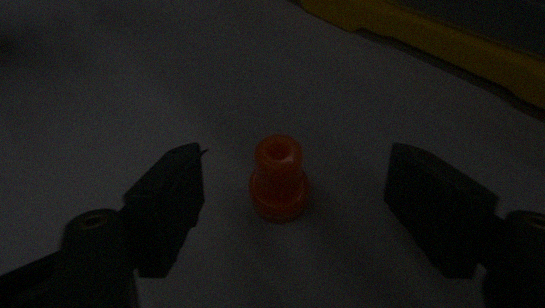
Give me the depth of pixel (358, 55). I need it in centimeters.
Roughly 19.9 centimetres
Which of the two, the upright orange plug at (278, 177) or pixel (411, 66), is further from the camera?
Pixel (411, 66)
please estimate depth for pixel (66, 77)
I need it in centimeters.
Roughly 18.8 centimetres
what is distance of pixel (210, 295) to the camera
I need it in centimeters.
Roughly 10.7 centimetres
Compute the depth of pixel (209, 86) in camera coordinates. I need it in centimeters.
Roughly 18.1 centimetres
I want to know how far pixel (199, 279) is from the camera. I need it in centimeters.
Roughly 11.0 centimetres
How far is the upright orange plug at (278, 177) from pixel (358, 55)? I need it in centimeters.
Roughly 13.8 centimetres
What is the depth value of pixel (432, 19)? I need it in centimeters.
Roughly 17.6 centimetres
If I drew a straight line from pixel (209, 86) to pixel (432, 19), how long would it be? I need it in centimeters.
Roughly 14.9 centimetres
